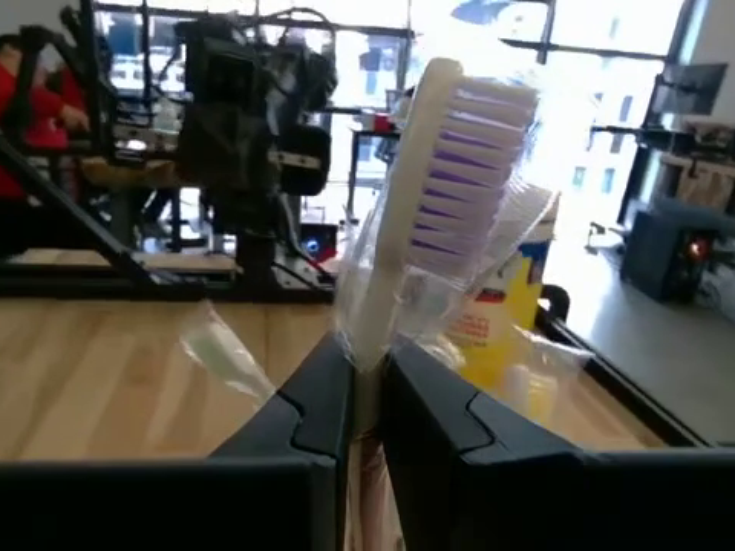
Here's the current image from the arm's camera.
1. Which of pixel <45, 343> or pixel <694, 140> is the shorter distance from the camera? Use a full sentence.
Between pixel <45, 343> and pixel <694, 140>, the one that comes first in depth is pixel <45, 343>.
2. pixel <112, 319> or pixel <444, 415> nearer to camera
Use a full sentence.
Pixel <112, 319> and pixel <444, 415> differ in depth, and the closer of them is pixel <444, 415>.
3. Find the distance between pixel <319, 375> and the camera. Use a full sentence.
Relative to the camera, pixel <319, 375> sits at a depth of 8.1 cm.
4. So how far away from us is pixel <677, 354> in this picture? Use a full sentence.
Looking through the camera, pixel <677, 354> is about 246.7 cm away.
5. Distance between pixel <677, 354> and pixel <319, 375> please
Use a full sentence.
Going straight from pixel <677, 354> to pixel <319, 375> covers 281.9 cm.
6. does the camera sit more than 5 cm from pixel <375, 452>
Yes
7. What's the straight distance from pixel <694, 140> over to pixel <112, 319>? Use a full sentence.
The Euclidean distance from pixel <694, 140> to pixel <112, 319> measures 398.0 cm.
